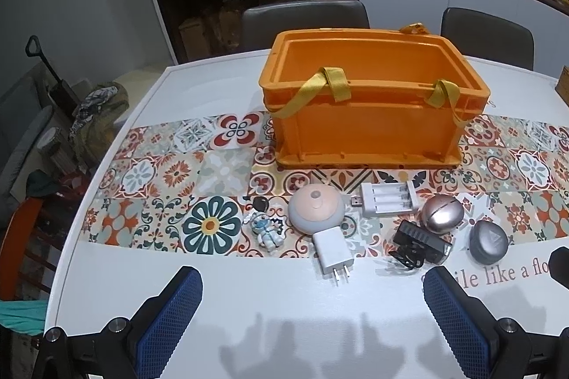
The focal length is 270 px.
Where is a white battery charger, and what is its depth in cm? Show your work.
Pixel: (388, 197)
Edges: (351, 201), (416, 199)
Size in pixels = sqrt((416 - 351)**2 + (201 - 199)**2) = 65 px
True size ~ 8.9 cm
Depth = focal length * true size / size in pixels = 270 * 8.9 / 65 = 37.0 cm
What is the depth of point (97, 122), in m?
0.96
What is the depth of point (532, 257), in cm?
28.7
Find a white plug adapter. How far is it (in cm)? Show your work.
Pixel: (332, 254)
Edges: (318, 259), (349, 249)
Size in pixels = sqrt((349 - 318)**2 + (259 - 249)**2) = 33 px
True size ~ 3.7 cm
Depth = focal length * true size / size in pixels = 270 * 3.7 / 33 = 30.3 cm
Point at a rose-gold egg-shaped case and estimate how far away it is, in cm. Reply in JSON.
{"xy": [442, 213], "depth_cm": 31.3}
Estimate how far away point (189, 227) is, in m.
0.36
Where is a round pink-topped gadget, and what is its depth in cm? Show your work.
Pixel: (316, 208)
Edges: (288, 216), (342, 198)
Size in pixels = sqrt((342 - 288)**2 + (216 - 198)**2) = 57 px
True size ~ 7.0 cm
Depth = focal length * true size / size in pixels = 270 * 7.0 / 57 = 33.2 cm
